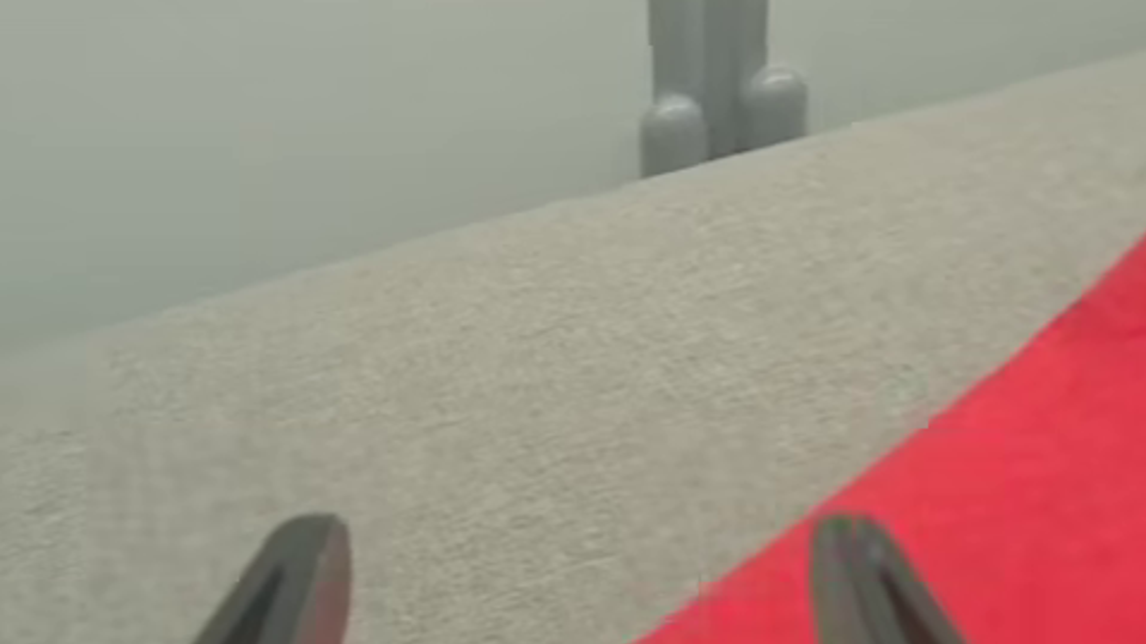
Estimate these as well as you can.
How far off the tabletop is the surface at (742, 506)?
It's 0.0 in up.

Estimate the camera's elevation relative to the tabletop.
The camera is at 8.1 in.

